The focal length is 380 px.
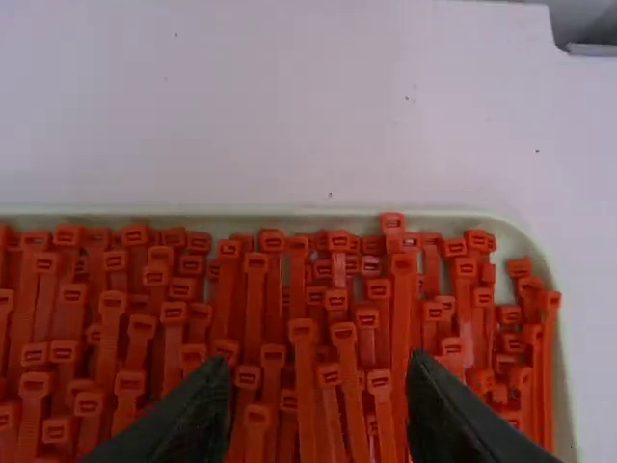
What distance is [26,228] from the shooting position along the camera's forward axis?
5.70 inches

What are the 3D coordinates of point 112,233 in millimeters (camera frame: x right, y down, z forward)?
(-81, -1, 148)

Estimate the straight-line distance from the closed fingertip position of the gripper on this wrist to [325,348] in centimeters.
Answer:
4.8

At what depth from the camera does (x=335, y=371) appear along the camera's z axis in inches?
5.38

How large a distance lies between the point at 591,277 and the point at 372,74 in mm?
143

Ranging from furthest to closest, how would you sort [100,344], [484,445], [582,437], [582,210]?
[582,210] → [582,437] → [100,344] → [484,445]

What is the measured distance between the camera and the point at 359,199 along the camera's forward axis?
172 mm

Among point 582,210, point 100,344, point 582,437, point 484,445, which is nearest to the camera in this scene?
point 484,445

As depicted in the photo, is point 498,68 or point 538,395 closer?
point 538,395

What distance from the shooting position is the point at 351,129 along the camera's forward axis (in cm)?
17.9

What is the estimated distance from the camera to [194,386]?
7.3 cm

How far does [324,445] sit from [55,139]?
0.548ft

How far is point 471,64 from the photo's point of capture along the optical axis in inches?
7.64

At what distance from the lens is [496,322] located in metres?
0.160

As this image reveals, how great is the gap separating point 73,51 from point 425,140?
0.554 ft

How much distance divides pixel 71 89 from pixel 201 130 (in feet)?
0.198

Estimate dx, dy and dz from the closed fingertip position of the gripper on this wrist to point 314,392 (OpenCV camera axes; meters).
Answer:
(-0.001, 0.023, 0.042)

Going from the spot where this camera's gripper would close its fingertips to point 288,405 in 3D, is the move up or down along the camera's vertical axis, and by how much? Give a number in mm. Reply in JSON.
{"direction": "down", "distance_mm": 27}

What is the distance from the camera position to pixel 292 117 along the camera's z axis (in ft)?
0.579

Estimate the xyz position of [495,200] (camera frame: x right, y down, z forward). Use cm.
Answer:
(8.5, -1.7, 18.0)

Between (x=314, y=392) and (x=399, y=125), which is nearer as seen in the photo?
(x=314, y=392)

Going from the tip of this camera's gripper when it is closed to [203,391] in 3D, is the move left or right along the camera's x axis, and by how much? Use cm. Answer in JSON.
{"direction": "left", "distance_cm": 2.3}

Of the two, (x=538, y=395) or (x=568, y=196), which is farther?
(x=568, y=196)

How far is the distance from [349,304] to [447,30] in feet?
0.506

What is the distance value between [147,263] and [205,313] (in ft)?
0.096

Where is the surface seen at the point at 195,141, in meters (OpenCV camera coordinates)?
(-0.055, -0.042, 0.169)

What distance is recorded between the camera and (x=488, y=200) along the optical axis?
0.179 meters
